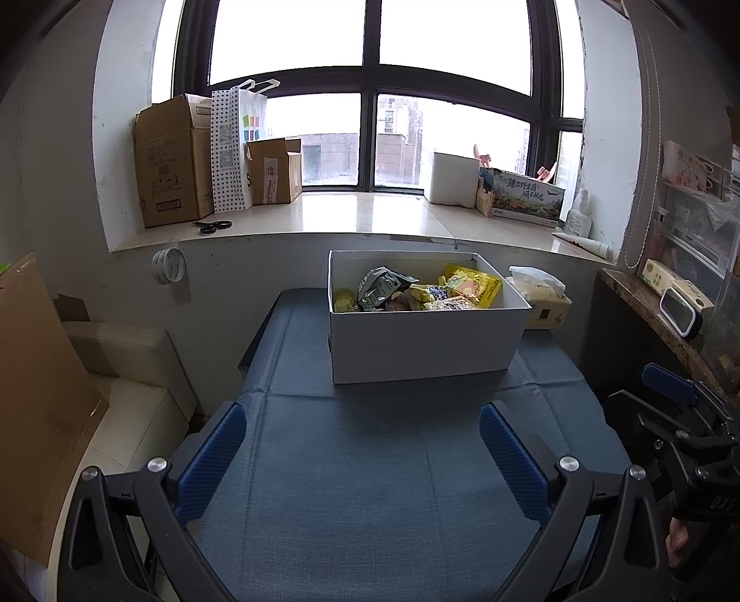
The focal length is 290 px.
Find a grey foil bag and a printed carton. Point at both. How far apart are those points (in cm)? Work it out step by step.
Grey foil bag: pixel (380, 286), depth ~ 46.8 cm
Printed carton: pixel (527, 196), depth ~ 77.5 cm
Difference in the image plane ~ 63.6 cm
Depth difference = 77.5 - 46.8 = 30.7 cm
Straight-line distance = sqrt(difference in the image plane**2 + depth difference**2) = sqrt(63.6**2 + 30.7**2) = 70.6 cm
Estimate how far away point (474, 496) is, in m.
0.26
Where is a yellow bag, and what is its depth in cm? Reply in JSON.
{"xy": [471, 285], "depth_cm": 47.6}
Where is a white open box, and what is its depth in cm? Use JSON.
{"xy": [423, 345], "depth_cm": 37.3}
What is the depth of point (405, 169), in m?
1.00
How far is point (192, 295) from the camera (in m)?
0.63
